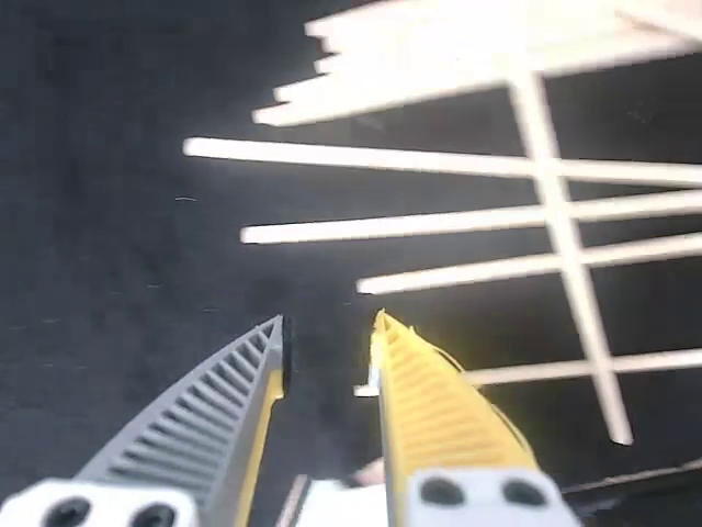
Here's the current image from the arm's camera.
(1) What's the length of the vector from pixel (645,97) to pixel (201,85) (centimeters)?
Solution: Somewhere around 14 cm.
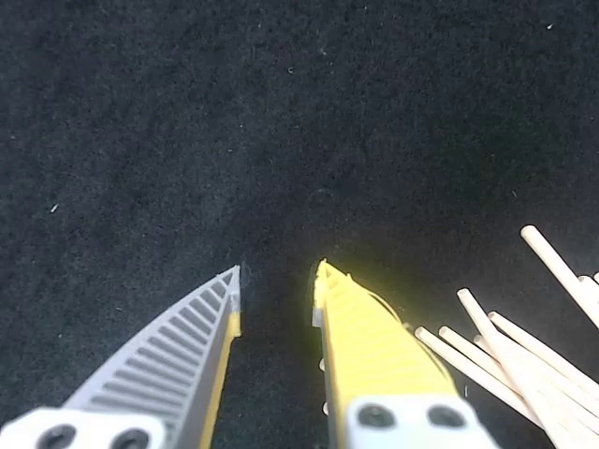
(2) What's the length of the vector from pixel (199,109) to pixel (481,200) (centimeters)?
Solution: Somewhere around 11 cm.
